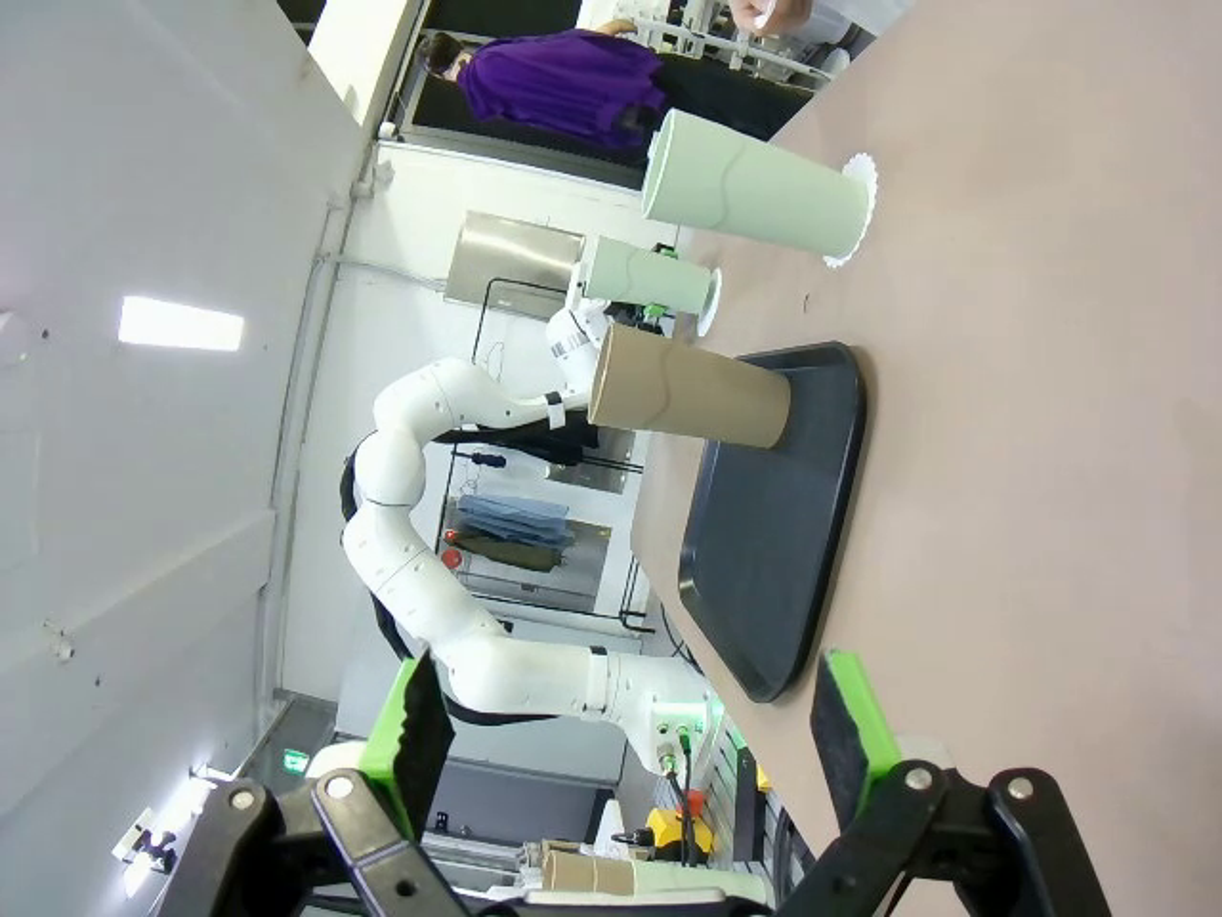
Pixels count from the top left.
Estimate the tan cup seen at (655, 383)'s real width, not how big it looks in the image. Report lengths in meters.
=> 0.071
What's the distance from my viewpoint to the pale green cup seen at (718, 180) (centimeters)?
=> 44.6
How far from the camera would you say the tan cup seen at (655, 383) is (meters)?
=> 0.531
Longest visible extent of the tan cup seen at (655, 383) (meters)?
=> 0.159
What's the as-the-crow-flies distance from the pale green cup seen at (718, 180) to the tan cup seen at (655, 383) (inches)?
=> 6.4
